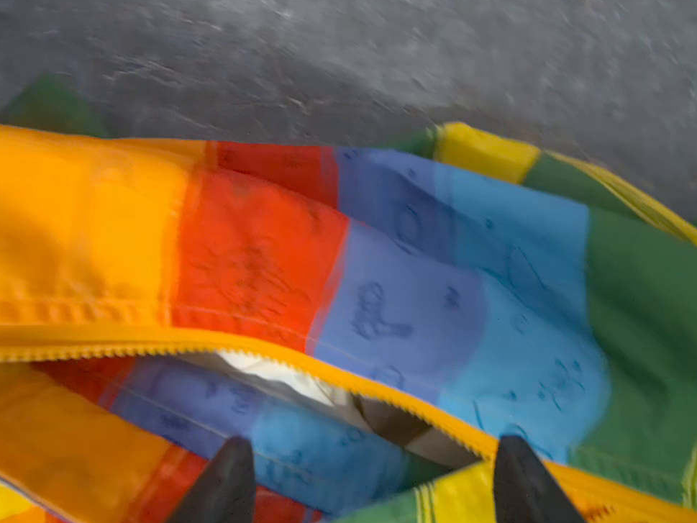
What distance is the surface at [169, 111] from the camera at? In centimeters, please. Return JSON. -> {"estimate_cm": 25.9}
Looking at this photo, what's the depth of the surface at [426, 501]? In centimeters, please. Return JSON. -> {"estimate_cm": 17.7}
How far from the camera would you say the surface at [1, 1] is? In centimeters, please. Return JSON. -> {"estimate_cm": 26.2}
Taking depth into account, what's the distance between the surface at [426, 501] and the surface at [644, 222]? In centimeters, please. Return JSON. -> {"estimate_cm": 12.5}
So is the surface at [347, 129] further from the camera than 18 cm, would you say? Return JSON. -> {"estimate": true}
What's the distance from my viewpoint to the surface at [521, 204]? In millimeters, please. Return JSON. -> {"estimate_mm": 190}
